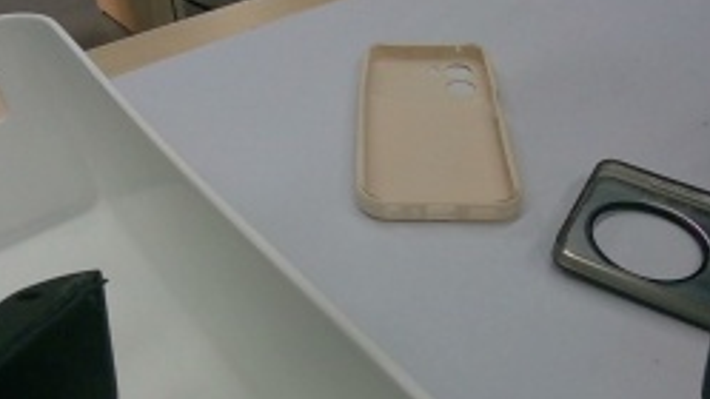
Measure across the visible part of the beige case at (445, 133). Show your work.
True size ≈ 8.5 cm
Edges: (357, 133), (506, 133)
Apparent size = 506 - 357 = 149 px
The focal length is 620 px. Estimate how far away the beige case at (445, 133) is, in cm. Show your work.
Depth = focal length * true size / apparent size = 620 * 8.5 / 149 = 35.4 cm
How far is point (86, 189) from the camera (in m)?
0.30
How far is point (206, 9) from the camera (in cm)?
202.9
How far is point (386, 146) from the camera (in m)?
0.35
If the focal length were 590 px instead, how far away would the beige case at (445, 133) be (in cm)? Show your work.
Depth = focal length * true size / apparent size = 590 * 8.5 / 149 = 33.7 cm
